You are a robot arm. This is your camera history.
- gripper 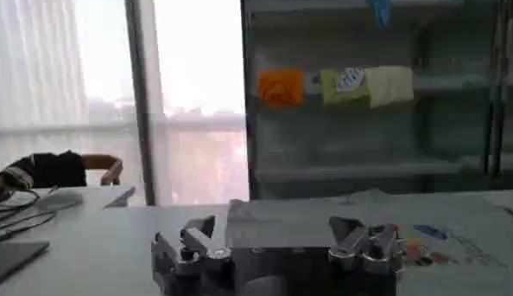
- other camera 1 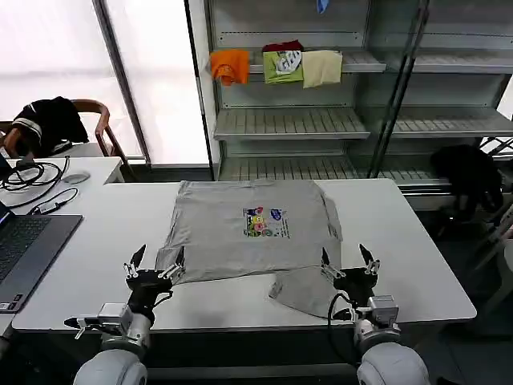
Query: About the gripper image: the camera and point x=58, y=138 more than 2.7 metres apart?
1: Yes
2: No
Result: 2
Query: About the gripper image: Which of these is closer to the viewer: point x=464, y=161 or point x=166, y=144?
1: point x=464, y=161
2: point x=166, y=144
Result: 1
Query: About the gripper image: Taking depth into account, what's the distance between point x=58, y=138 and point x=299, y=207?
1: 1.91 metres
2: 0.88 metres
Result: 1
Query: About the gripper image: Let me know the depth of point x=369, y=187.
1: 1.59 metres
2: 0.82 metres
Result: 1
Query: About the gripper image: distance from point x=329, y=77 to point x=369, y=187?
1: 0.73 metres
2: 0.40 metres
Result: 1
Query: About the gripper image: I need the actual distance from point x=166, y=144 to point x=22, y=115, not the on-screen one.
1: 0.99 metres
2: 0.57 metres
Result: 1
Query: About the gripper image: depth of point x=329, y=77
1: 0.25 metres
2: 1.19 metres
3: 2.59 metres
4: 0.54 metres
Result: 2
